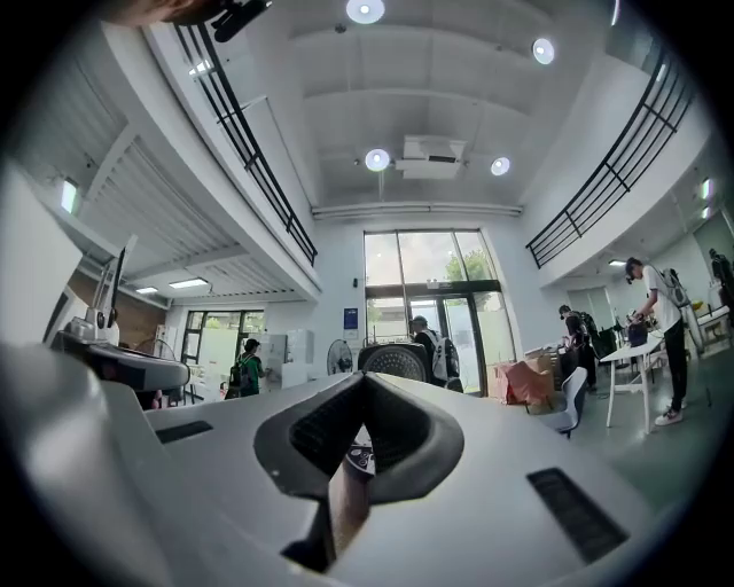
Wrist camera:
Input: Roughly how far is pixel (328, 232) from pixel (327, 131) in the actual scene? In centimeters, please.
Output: 254 cm
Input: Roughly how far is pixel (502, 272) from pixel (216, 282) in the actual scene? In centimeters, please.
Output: 693 cm
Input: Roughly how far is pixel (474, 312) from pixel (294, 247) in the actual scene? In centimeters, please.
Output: 409 cm
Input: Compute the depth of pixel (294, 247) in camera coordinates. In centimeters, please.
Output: 256 cm
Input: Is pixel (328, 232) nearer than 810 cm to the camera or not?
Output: yes
